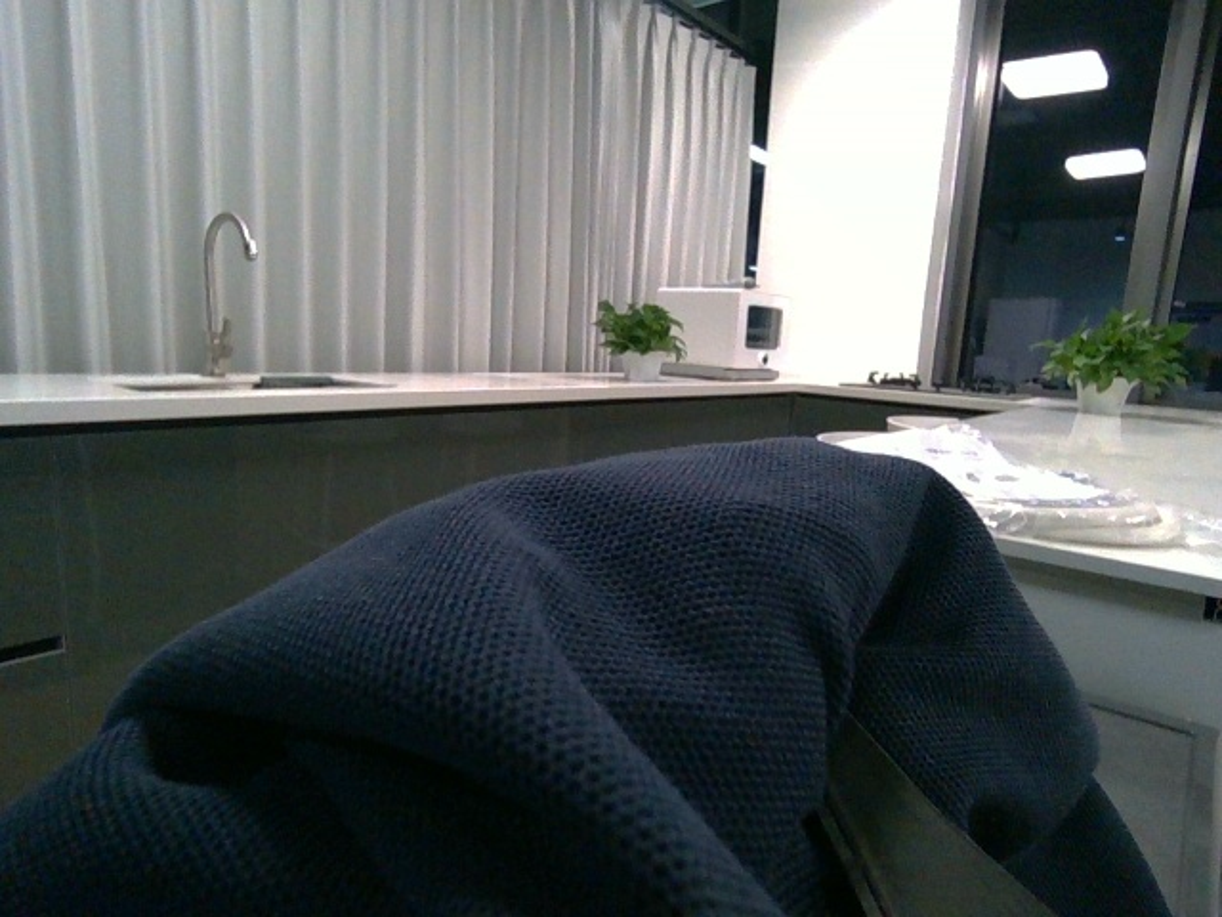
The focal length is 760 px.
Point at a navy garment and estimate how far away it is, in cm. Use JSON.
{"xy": [388, 774], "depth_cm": 6.4}
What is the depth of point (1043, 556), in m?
0.66
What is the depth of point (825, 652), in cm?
7.6
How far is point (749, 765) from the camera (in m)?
0.07
